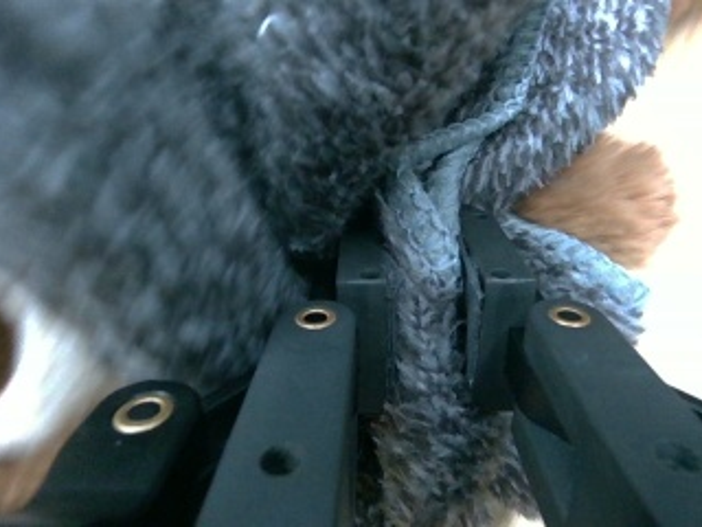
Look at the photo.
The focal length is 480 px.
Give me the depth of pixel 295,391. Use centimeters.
6.2 centimeters
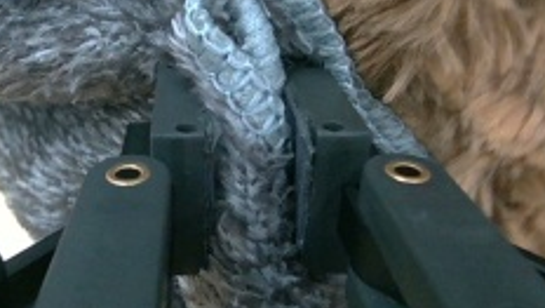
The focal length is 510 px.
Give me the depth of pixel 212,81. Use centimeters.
8.9 centimeters
